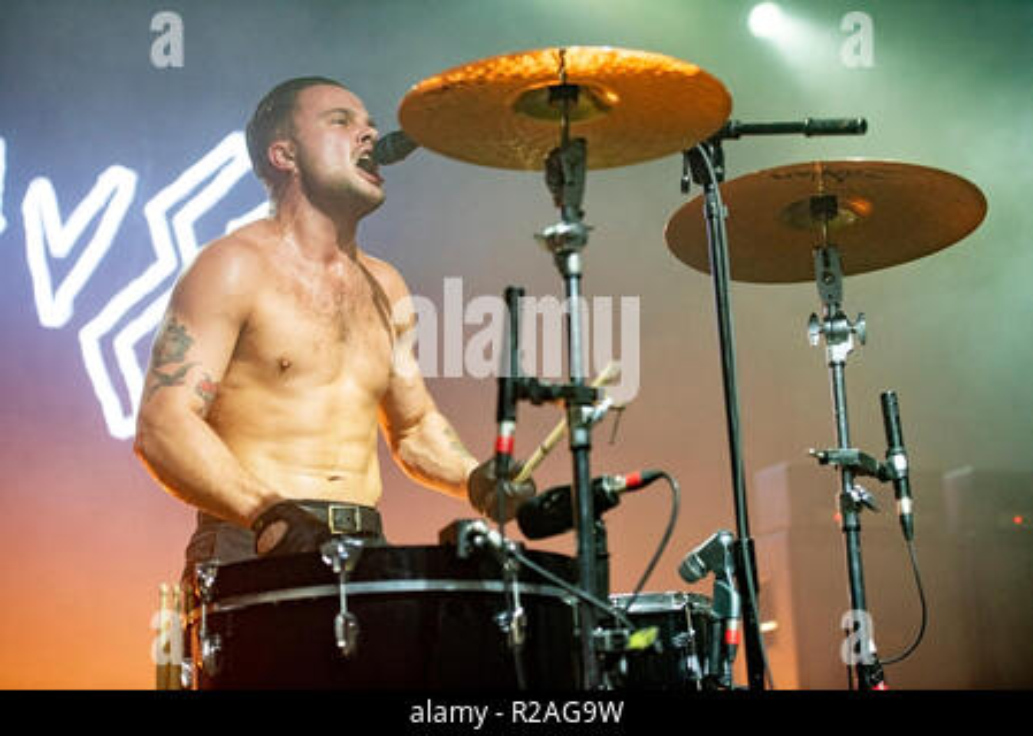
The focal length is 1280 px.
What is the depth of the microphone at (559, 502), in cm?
233.4
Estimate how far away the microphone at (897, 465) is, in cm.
338.9
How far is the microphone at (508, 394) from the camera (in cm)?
225.6
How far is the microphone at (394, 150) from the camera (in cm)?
338.4
